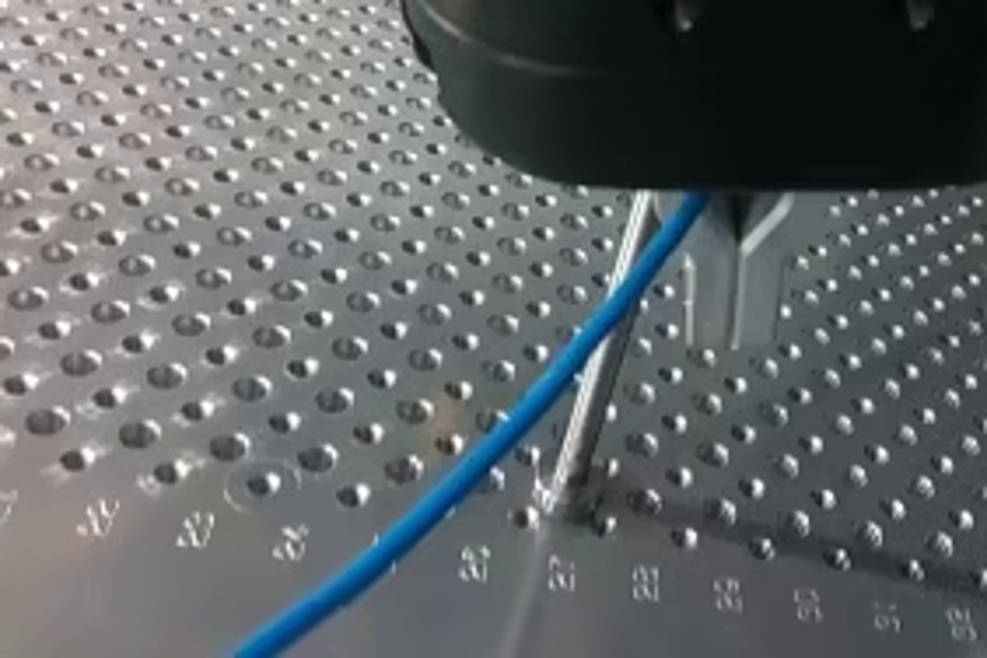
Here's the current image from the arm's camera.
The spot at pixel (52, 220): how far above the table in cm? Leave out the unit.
0.0
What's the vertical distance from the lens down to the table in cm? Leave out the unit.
19.7
